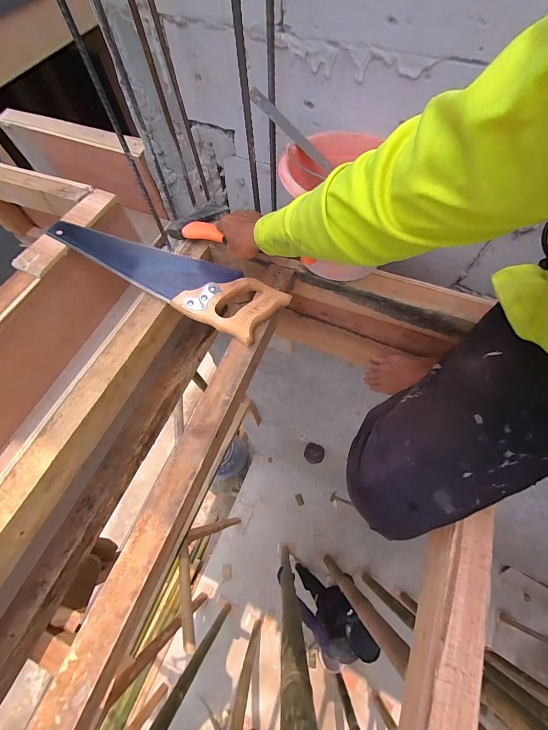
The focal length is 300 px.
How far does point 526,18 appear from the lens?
14.72 inches

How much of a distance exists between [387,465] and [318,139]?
1.806 ft

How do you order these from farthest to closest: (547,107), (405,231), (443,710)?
(443,710) > (405,231) > (547,107)

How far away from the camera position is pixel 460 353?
378 millimetres

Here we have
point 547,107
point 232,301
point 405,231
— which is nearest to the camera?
point 547,107

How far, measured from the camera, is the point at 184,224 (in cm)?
61.4

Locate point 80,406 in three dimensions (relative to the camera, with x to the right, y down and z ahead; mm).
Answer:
(-305, 66, 471)

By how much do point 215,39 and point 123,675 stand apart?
2.94 m

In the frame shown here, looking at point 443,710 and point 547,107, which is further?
point 443,710

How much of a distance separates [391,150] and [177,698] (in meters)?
2.50

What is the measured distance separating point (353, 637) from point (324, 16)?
110.54 inches

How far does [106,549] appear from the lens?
1046 mm

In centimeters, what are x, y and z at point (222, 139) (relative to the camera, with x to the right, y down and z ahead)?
(-11.2, -48.9, 64.7)

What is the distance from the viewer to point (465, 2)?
0.37m

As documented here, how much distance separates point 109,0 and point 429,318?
2.571 feet

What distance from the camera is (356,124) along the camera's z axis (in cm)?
52.6

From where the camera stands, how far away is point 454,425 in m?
0.34

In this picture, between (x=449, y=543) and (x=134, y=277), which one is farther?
(x=134, y=277)

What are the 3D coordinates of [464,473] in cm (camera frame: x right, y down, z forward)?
(20.6, 11.7, 32.2)

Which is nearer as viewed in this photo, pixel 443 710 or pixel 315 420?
pixel 443 710

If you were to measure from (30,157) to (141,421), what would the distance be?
0.93 metres

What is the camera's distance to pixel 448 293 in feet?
1.79

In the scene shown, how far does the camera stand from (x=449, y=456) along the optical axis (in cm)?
32.6
